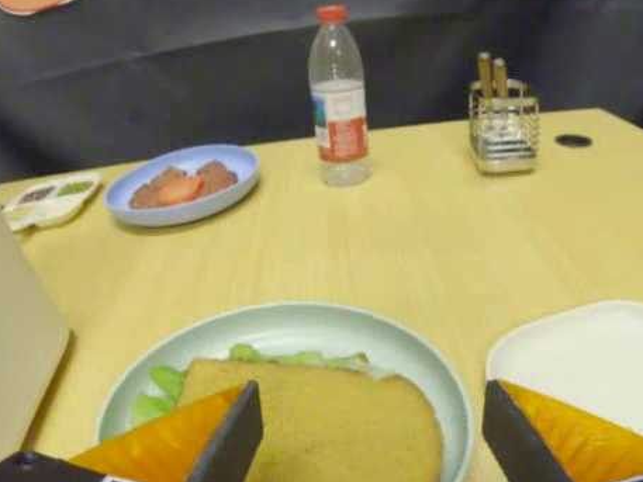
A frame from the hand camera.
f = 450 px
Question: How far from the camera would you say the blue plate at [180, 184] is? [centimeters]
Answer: 55.8 cm

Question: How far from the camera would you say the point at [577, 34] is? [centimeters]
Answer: 72.9 cm

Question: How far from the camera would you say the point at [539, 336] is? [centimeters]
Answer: 26.6 cm

